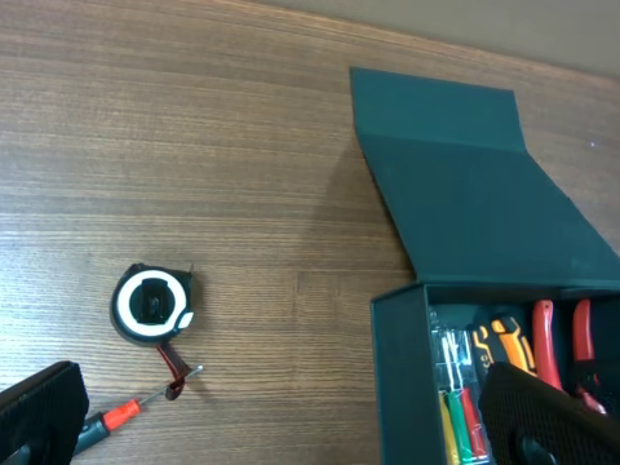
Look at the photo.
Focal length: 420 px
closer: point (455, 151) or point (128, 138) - point (128, 138)
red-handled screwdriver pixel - (124, 413)
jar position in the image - not in view
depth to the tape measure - 28 centimeters
